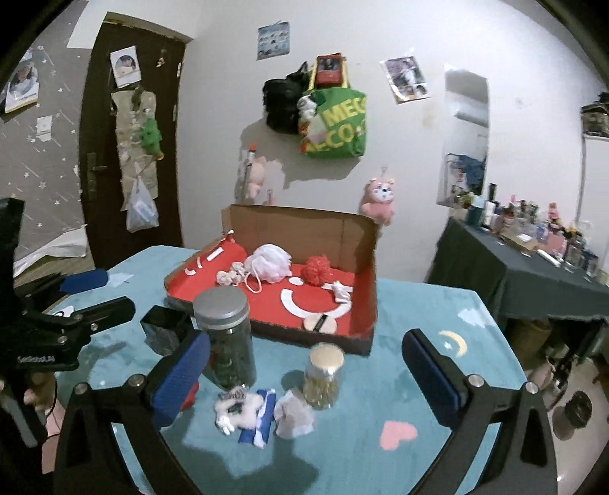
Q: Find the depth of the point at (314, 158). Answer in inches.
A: I'd estimate 44.9 in.
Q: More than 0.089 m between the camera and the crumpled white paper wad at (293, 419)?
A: Yes
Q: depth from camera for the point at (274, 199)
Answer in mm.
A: Estimated at 1378 mm.
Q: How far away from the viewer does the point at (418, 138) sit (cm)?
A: It's about 102.3 cm away.
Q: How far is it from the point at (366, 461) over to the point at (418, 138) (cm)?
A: Close to 134.5 cm.
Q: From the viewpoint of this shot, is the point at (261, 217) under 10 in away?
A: No
